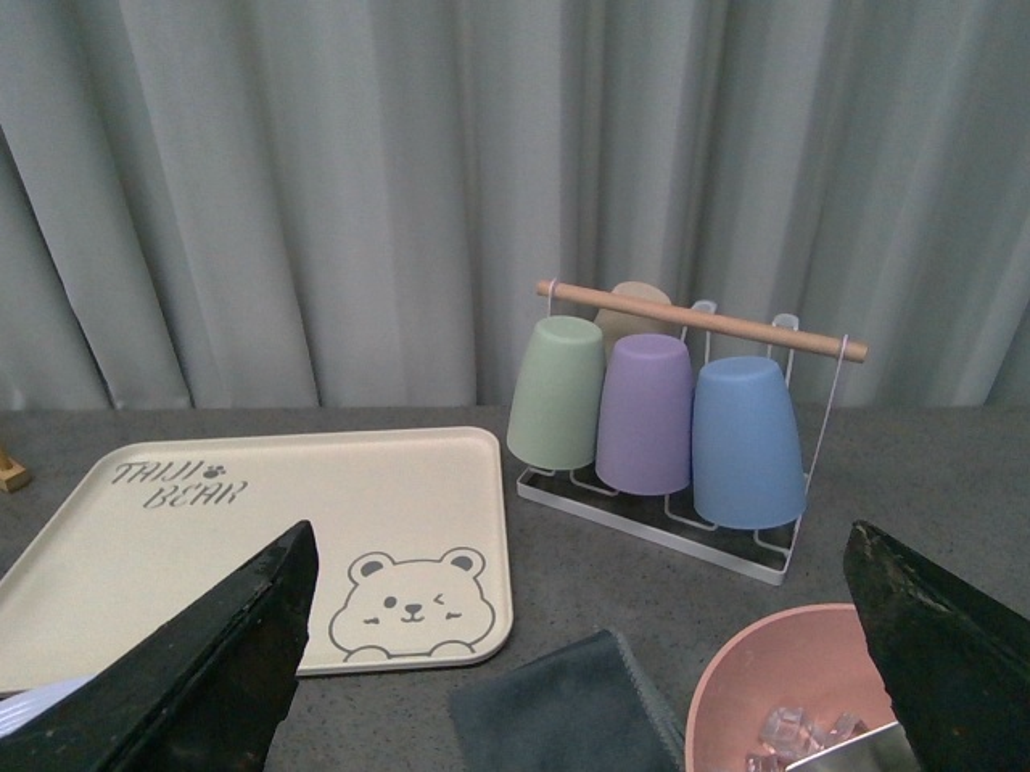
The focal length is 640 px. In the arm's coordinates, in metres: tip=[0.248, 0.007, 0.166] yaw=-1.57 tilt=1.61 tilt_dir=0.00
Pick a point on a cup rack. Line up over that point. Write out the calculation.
Cup rack: pixel (699, 322)
Where the gripper would land: below the picture
Error right in the picture ≈ 0.128 m
Error up in the picture ≈ 0.378 m
Picture right, in the arm's axes = (cos(yaw), sin(yaw)) = (cos(-1.57), sin(-1.57)) = (0.001, -1.000)
Picture up, in the arm's axes = (-sin(yaw), cos(yaw)) = (1.000, 0.001)
Move = error right · picture right + error up · picture up = 0.128 · (0.001, -1.000) + 0.378 · (1.000, 0.001) = (0.378, -0.128) m
New position = tip + move = (0.248, 0.007) + (0.378, -0.128) = (0.626, -0.121) m
Distance to move = √(0.378² + (-0.128)²) = 0.399 m
Lined up before the move (within 0.02 m)? 0.399 ≥ 0.02, so no
